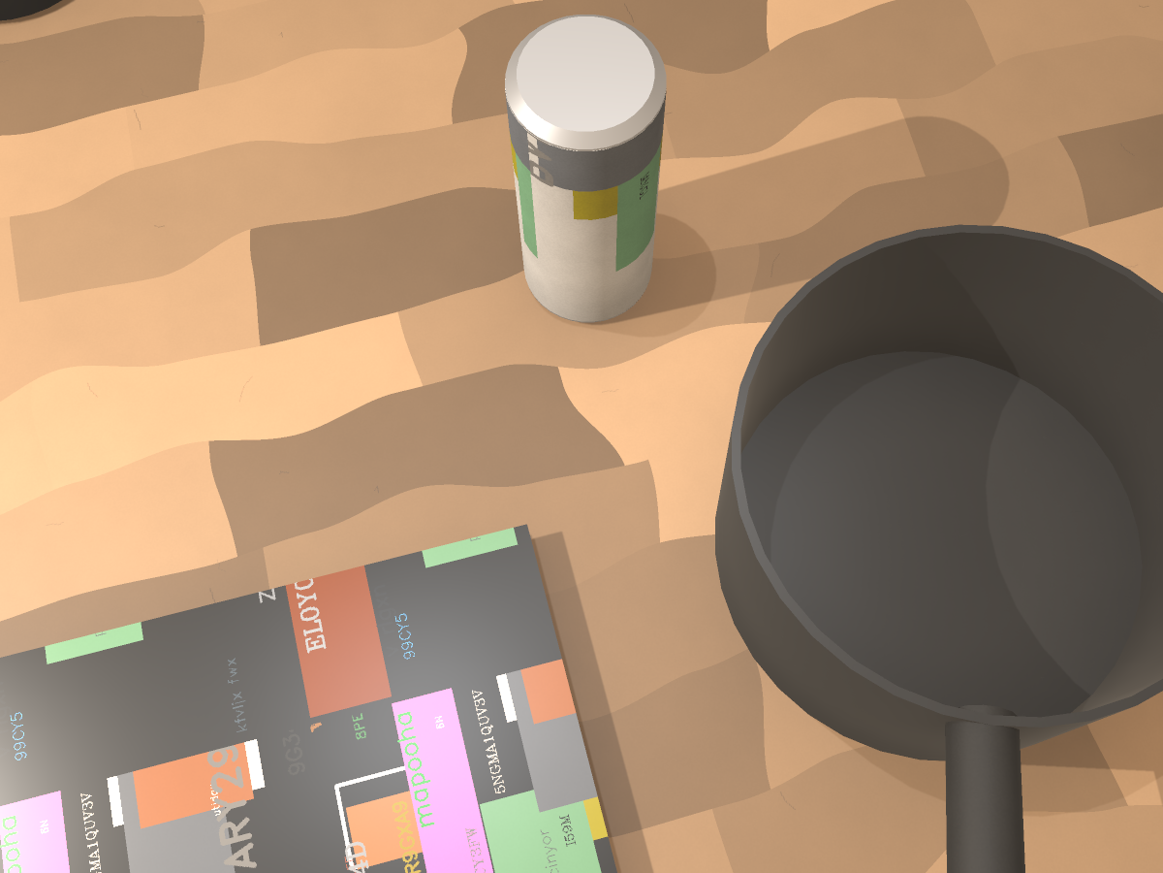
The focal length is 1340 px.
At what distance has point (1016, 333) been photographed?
51.0 centimetres

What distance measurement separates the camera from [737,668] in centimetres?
49.8

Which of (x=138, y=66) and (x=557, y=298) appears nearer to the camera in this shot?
(x=557, y=298)

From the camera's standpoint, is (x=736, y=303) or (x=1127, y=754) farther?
(x=736, y=303)

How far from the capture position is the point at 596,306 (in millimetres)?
533

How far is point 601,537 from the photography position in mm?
517

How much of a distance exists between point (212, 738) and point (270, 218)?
0.725 ft

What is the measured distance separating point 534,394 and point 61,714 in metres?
0.21

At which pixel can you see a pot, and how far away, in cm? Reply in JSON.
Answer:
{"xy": [954, 506], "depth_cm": 51.6}

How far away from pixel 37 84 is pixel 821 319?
366 millimetres

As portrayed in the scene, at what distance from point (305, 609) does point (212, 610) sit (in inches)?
1.36

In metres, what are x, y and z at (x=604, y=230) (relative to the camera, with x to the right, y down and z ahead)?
(0.008, -0.074, 0.478)

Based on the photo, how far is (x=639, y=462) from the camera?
528mm

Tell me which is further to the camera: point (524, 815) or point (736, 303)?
point (736, 303)

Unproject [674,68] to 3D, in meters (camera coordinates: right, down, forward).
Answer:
(0.041, -0.164, 0.595)

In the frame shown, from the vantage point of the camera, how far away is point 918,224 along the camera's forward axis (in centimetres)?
56.6

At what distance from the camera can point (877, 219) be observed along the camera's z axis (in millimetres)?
567

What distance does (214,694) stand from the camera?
48.3 cm
